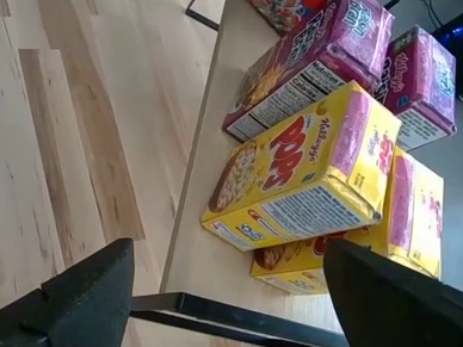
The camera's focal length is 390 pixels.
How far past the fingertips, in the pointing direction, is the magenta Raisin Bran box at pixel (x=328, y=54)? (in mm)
139 millimeters.

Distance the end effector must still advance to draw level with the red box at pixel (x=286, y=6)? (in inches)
12.3 inches.

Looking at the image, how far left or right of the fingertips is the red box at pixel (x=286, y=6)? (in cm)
Right by 7.4 centimeters.

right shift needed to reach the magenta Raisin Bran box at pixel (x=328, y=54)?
Yes.

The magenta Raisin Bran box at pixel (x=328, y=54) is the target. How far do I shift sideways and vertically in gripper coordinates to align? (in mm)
Right by 64 millimeters and up by 49 millimeters.

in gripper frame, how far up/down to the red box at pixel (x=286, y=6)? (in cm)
Up by 8.7 centimeters.

